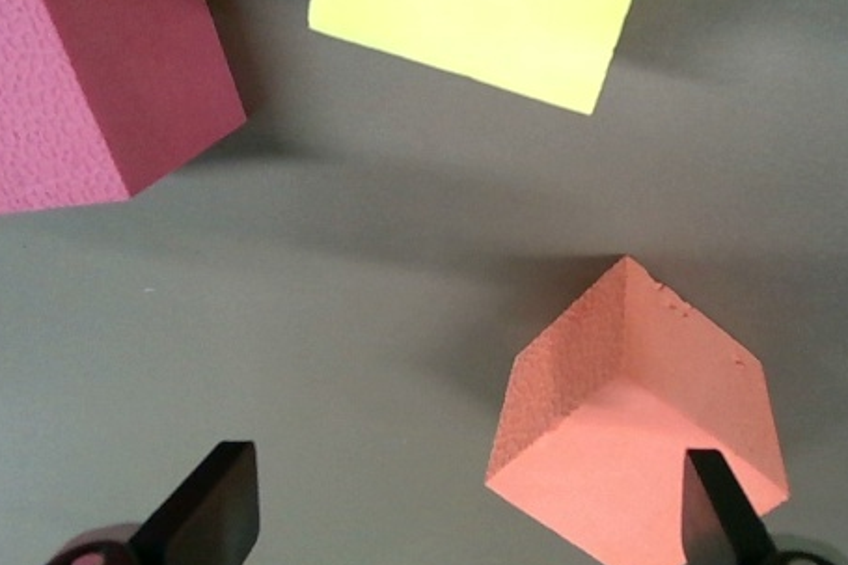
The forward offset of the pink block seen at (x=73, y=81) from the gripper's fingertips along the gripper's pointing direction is 0.012m.
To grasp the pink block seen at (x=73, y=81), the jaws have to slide left.
